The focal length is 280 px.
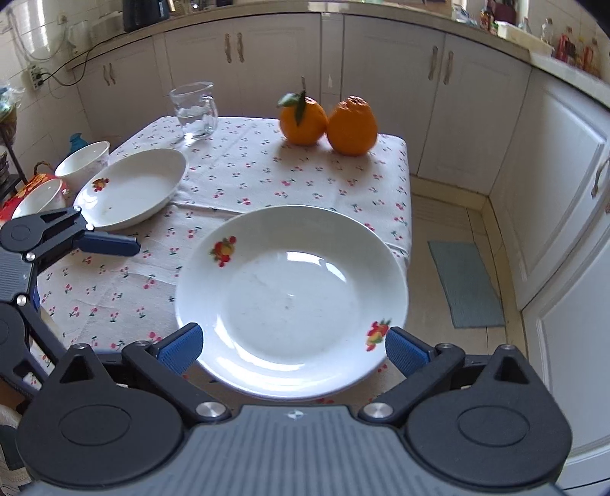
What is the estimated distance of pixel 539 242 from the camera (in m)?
0.65

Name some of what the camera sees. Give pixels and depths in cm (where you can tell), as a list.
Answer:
- mat (465,282): 92.3 cm
- glass jug (195,110)

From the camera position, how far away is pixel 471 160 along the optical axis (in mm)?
1023

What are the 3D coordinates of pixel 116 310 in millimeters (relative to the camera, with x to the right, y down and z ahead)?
(-179, 48, 241)

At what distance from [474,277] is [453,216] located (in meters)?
0.35

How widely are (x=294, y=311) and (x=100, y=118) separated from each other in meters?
1.98

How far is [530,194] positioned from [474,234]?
38.1 cm

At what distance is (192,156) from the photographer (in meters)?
0.43

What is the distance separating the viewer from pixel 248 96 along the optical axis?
1122 mm

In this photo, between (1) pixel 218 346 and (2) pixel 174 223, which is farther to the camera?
(2) pixel 174 223

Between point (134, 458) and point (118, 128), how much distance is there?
6.507 ft

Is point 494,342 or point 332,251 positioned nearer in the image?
point 332,251

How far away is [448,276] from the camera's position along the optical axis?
0.95m

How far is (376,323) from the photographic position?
212 mm

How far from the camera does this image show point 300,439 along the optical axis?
4.7 centimetres

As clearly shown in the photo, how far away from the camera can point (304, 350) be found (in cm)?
21.3

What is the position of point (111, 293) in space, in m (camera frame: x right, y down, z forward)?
(-0.193, 0.033, 0.253)

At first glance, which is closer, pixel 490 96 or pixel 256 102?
pixel 490 96
